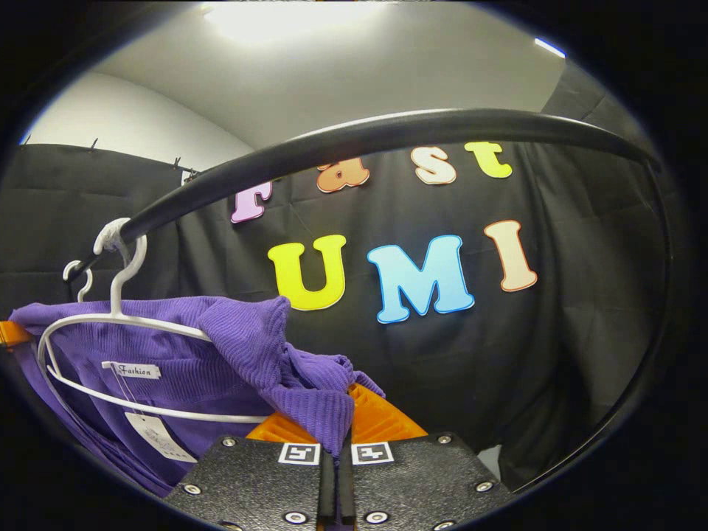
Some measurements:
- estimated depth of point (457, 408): 68.2 cm
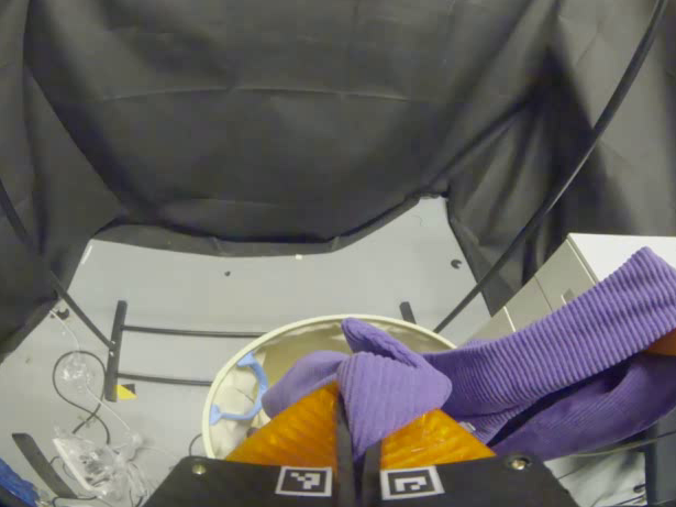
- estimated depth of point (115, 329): 75.2 cm
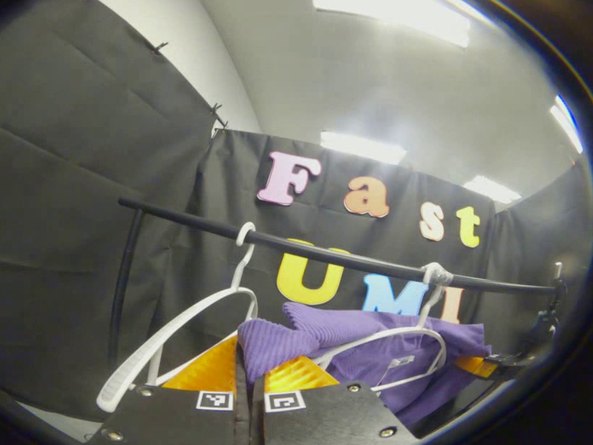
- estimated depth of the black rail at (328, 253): 29.8 cm
